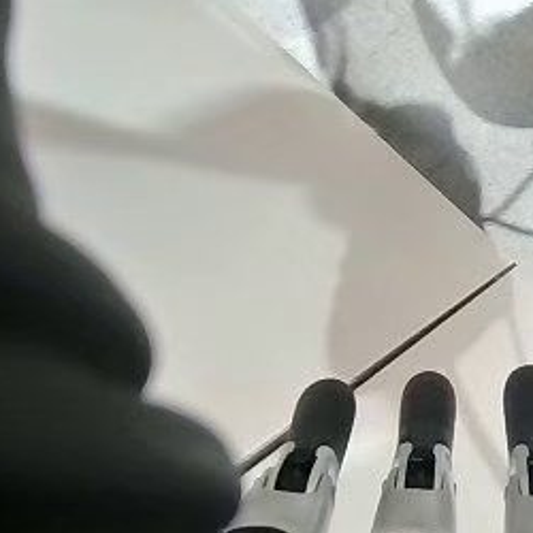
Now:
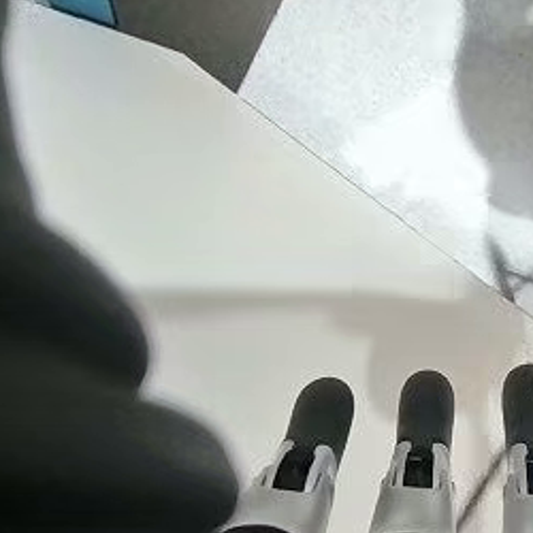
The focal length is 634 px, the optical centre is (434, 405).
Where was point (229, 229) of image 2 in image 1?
[170, 92]
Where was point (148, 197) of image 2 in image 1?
[84, 46]
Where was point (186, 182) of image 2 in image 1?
[128, 39]
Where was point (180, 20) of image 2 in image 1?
out of view
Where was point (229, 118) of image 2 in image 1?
out of view
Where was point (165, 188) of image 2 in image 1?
[103, 41]
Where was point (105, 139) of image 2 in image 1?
out of view
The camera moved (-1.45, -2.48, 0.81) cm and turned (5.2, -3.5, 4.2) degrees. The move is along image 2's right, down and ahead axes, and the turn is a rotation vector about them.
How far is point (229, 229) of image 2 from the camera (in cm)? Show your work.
Same point in image 1: (170, 92)
Lens distortion: small
With the camera's turn undone = (170, 92) rotated by (-5.2, 3.5, -4.2) degrees = (205, 184)
Shift in y = 184 − 229 = -45 px
Pixels from centre = 184 − 405 = -221 px
Depth = (focal length × move down − pixels from centre × move ahead) / shift = (634 × (-2.48) − (-221) × 0.81) / (-45) = (-1572.32 − (-179.01)) / (-45) = -1393.31 / (-45) = 31.0 cm
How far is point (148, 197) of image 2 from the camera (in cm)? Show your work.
Same point in image 1: (84, 46)
Lens distortion: small
With the camera's turn undone = (84, 46) rotated by (-5.2, 3.5, -4.2) degrees = (125, 151)
Shift in y = 151 − 197 = -46 px
Pixels from centre = 151 − 405 = -254 px
Depth = (focal length × move down − pixels from centre × move ahead) / shift = (634 × (-2.48) − (-254) × 0.81) / (-46) = (-1572.32 − (-205.74)) / (-46) = -1366.58 / (-46) = 29.7 cm
